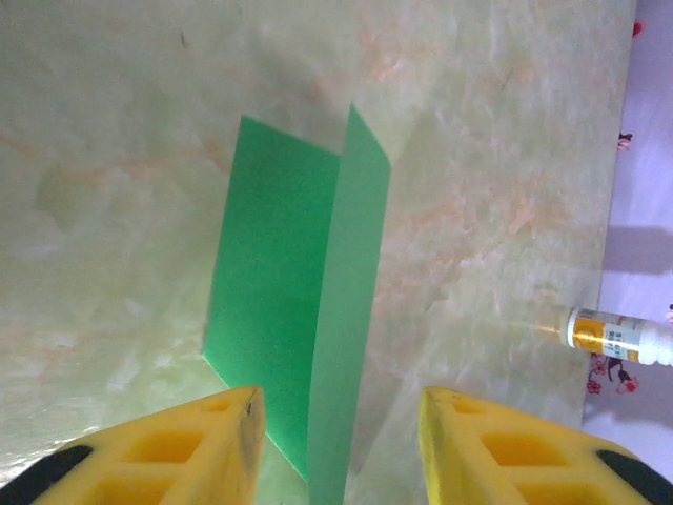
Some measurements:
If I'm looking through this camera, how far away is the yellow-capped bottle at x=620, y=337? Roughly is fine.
Around 46 cm
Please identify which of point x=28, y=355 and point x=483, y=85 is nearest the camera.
Point x=28, y=355
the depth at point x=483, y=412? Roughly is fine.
Around 8 cm
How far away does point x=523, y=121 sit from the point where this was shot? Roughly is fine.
Around 36 cm
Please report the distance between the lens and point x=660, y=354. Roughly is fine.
Around 43 cm
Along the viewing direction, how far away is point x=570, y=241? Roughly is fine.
Around 48 cm
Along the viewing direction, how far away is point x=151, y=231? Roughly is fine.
Around 15 cm
